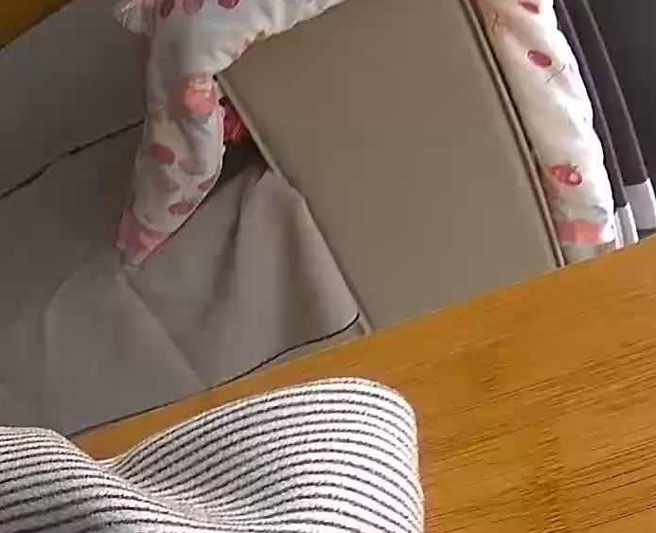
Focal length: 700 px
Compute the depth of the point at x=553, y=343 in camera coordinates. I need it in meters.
0.227

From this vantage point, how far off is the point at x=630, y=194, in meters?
1.056

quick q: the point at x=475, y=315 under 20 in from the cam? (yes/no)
Yes

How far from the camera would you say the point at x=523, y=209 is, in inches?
27.3

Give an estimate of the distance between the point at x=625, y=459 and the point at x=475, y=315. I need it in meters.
0.091

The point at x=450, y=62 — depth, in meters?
0.618

